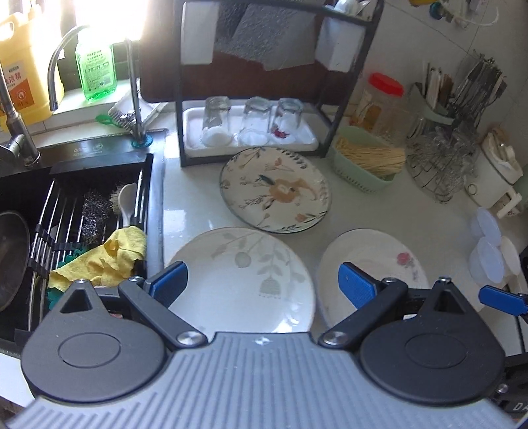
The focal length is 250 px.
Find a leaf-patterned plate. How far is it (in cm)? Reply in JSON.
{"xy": [272, 188], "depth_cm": 42.9}
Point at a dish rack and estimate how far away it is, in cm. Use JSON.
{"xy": [59, 227], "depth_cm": 37.8}
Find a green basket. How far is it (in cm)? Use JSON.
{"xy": [352, 173], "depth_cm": 44.5}
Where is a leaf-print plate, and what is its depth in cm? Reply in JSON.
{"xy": [375, 250], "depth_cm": 37.5}
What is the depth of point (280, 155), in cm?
46.4
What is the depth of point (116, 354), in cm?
4.7
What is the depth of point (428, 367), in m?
0.041
